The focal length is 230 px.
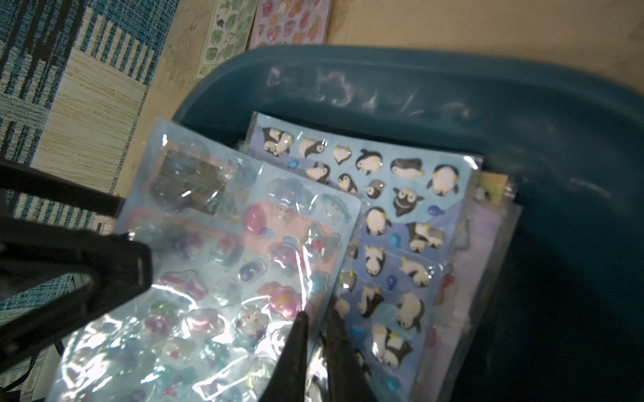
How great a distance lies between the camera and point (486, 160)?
0.083 m

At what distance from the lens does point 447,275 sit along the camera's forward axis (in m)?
0.080

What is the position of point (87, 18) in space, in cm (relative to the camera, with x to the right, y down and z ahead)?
(-39.8, -29.2, 38.9)

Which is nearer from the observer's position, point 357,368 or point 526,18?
point 357,368

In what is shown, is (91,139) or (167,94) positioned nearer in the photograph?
(167,94)

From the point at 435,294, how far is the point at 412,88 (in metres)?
0.067

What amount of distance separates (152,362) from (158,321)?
0.019 m

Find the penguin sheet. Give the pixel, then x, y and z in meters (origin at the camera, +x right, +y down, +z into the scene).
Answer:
[401, 226], at (0.032, 0.010, 0.087)

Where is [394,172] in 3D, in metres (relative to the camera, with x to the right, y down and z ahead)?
(0.030, -0.010, 0.089)

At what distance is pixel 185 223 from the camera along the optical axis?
0.108 meters

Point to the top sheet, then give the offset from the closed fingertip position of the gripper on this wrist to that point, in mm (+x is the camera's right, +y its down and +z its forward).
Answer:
[226, 260], offset (-44, -23, 13)

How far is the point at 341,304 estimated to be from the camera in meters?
0.093

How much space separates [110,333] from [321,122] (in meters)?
0.136

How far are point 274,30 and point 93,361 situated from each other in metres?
0.258

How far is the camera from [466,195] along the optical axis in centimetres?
7.9

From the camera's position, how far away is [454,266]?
3.13 inches

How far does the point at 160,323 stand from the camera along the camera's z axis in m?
0.106

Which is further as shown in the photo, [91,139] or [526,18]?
[91,139]

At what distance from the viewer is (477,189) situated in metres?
0.079
